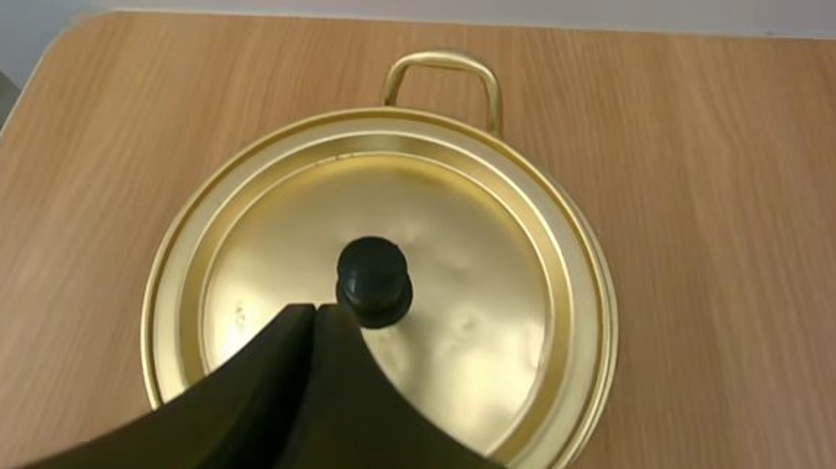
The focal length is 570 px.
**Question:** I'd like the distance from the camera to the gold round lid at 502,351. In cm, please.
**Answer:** Around 20 cm

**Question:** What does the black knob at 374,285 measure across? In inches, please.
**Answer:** Around 1 in

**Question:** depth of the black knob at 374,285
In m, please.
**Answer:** Around 0.19 m

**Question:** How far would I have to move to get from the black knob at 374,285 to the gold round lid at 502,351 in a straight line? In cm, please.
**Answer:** Around 5 cm

